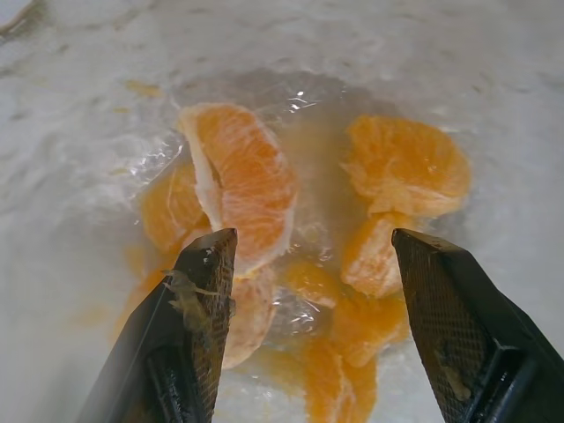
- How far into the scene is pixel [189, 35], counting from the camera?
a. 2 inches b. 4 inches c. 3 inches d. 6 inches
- b. 4 inches
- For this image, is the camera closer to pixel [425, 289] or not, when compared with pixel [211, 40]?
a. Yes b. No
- a. Yes
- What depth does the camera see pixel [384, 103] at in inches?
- 4 inches
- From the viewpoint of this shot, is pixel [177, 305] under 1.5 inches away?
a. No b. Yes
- a. No
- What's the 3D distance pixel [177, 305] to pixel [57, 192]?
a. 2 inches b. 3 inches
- b. 3 inches
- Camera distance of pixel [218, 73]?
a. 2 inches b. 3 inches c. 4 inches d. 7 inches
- c. 4 inches
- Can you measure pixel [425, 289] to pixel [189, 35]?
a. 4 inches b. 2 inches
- a. 4 inches
